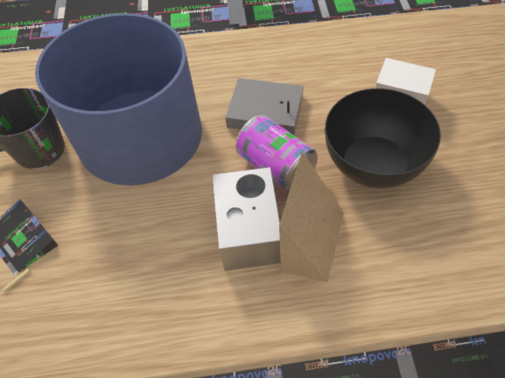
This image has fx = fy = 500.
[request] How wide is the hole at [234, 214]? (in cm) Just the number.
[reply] 2
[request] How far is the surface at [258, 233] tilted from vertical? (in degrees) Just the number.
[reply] 90
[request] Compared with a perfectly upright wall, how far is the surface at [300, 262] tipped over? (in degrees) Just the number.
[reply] 0
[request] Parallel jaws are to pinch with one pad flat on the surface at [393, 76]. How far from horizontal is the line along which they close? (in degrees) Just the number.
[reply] 90
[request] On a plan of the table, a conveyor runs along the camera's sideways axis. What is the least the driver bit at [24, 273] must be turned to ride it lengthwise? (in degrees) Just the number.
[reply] 48
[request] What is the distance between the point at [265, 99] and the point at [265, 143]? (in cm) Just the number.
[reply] 14
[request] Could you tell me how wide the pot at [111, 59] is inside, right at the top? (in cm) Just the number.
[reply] 20
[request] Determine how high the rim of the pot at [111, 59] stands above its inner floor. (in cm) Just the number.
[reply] 15
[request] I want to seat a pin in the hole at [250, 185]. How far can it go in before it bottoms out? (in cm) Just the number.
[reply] 3
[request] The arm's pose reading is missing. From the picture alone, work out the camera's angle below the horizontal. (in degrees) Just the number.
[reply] 54
